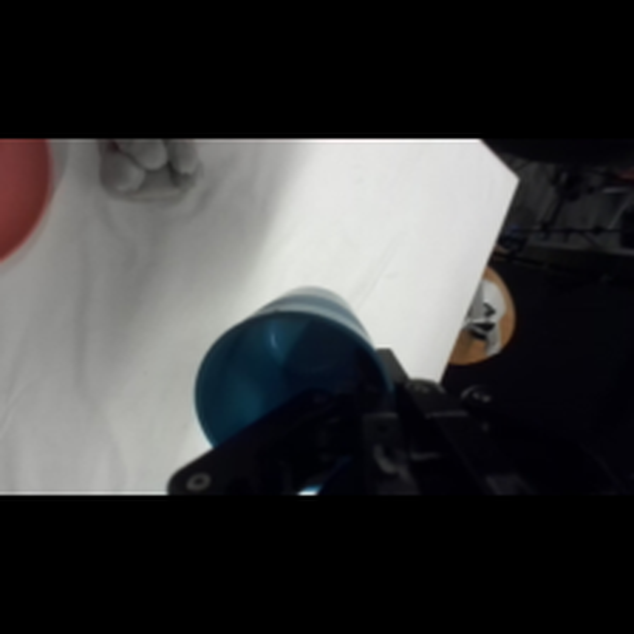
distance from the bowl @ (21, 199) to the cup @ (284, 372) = 0.230 m
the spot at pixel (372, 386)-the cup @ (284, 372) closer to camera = The spot at pixel (372, 386)
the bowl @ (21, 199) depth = 0.243 m
